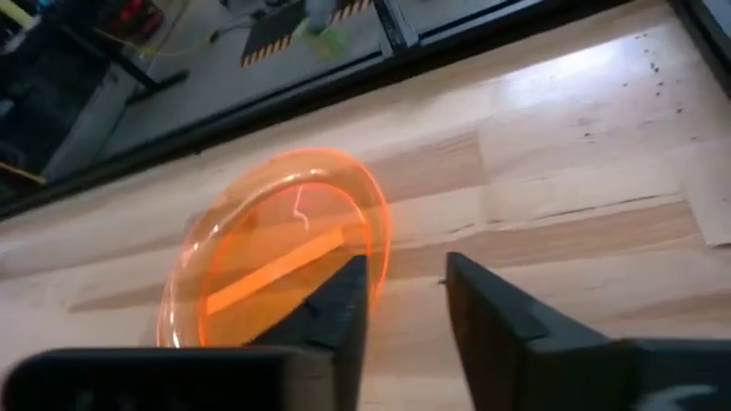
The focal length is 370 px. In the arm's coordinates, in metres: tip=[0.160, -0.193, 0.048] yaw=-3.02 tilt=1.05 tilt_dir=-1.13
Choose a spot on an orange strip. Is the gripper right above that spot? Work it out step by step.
Orange strip: at (331, 240)
Spot straight below the gripper: (470, 325)
Gap right in the image ≈ -0.070 m
Gap up in the image ≈ 0.058 m
Image right, in the arm's axes = (cos(yaw), sin(yaw)) = (cos(-3.02), sin(-3.02)) = (-0.993, -0.121)
Image up, in the arm's axes = (-sin(yaw), cos(yaw)) = (0.121, -0.993)
Move = gap right · image right + gap up · image up = -0.070 · (-0.993, -0.121) + 0.058 · (0.121, -0.993) = (0.077, -0.049) m
Target = tip + move = (0.160, -0.193) + (0.077, -0.049) = (0.237, -0.242) m
Distance to move = √(0.077² + (-0.049)²) = 0.091 m
Lined up (within 0.02 m)? 0.091 ≥ 0.02, so no
